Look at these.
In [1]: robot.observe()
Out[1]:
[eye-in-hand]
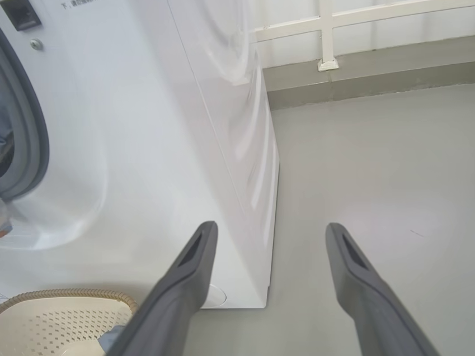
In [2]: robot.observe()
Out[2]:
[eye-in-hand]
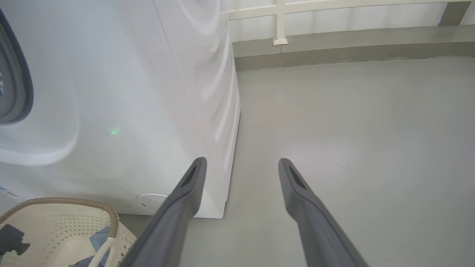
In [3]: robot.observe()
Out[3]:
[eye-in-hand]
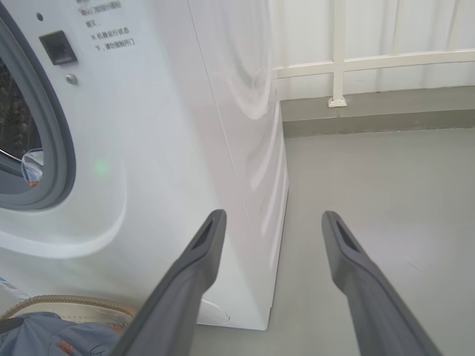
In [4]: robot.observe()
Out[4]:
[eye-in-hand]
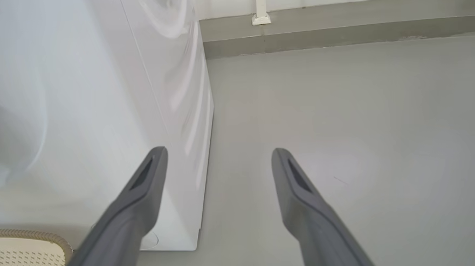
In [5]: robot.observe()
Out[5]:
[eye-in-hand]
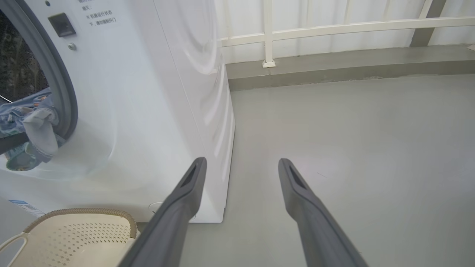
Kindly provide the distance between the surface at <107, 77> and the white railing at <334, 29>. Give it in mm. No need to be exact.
That's roughly 1092 mm.
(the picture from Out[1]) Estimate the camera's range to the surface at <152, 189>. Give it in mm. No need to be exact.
Roughly 280 mm from the viewpoint.
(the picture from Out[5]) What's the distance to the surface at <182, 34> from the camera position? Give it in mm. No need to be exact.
About 265 mm from the camera.
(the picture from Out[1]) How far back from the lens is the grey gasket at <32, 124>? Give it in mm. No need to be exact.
About 277 mm from the camera.
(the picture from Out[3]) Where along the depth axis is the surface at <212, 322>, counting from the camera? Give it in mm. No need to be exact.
Depth: 406 mm.
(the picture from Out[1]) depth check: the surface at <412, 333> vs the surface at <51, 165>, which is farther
The surface at <51, 165>.
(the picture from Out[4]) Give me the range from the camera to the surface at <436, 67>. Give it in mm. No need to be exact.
The camera is 809 mm from the surface at <436, 67>.
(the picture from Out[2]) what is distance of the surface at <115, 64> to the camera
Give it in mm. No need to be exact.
Close to 153 mm.
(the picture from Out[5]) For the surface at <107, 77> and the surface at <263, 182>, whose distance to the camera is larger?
Farther: the surface at <263, 182>
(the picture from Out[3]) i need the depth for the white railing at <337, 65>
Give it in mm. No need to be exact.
That's 922 mm.
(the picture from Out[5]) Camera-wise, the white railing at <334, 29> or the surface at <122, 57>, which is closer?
The surface at <122, 57> is closer.
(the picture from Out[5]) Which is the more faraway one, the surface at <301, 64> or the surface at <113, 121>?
The more distant is the surface at <301, 64>.
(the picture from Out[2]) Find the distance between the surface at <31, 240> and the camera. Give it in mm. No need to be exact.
The camera is 365 mm from the surface at <31, 240>.
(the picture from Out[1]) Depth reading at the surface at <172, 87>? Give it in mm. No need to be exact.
I'd estimate 218 mm.
